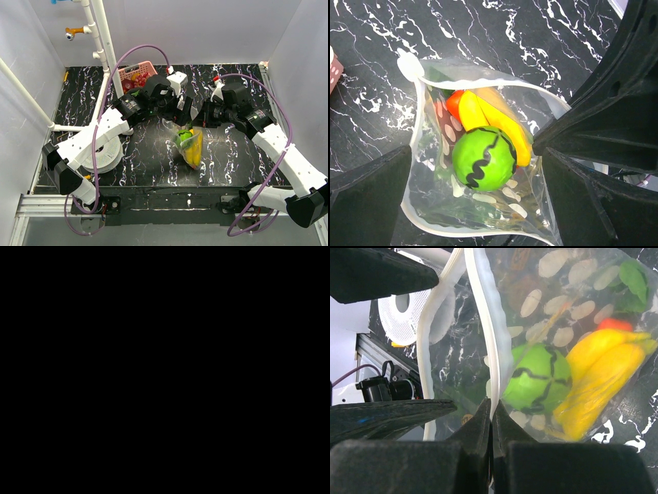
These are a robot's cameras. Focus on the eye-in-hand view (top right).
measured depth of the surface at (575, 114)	0.140 m
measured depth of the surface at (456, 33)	0.406 m
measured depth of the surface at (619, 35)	0.124 m
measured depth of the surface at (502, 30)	0.435 m
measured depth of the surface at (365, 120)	0.351 m
